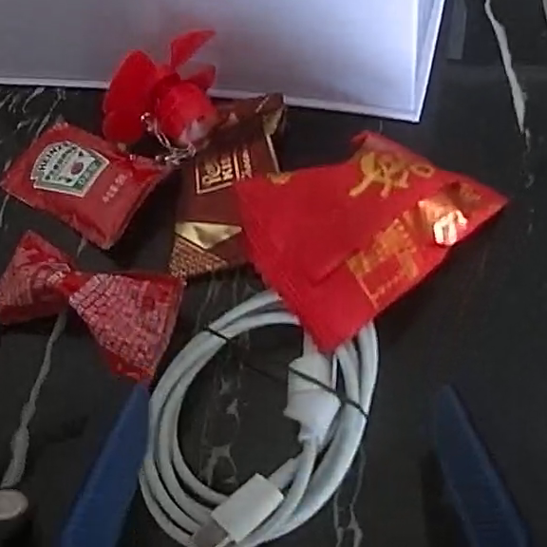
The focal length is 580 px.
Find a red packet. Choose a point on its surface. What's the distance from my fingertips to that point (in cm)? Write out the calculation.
Where the fingertips would meet: pixel (295, 395), depth ≈ 12.9 cm
Red packet: pixel (362, 235), depth ≈ 14.8 cm
Ahead = object depth − fingertip depth = 14.8 − 12.9 = 1.9 cm
Right of the fingertips ≈ 1.7 cm
Down from the fingertips ≈ -3.7 cm
Distance = √(ahead² + right² + down²) = √(1.9² + 1.7² + (-3.7)²) = 4.5 cm
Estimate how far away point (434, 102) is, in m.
0.214
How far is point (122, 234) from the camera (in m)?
0.193
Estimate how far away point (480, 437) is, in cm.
9.5
